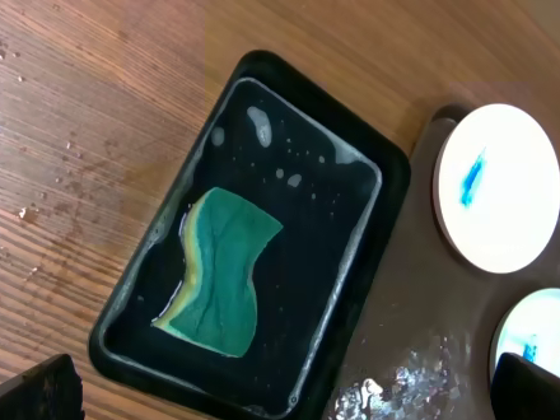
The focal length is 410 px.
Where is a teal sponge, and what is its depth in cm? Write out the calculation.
Pixel: (219, 270)
Edge pixels: (197, 345), (245, 199)
Size in pixels = √((245 - 197)² + (345 - 199)²) = 154 px
Real size ≈ 12.2 cm
Depth = focal length × real size / size in pixels = 410 × 12.2 / 154 = 32.5 cm
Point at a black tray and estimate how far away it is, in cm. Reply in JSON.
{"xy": [379, 229], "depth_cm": 39.7}
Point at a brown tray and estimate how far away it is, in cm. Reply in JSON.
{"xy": [414, 381], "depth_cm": 41.3}
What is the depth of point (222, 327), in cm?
32.8
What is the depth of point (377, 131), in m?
0.416
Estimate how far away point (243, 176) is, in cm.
35.0
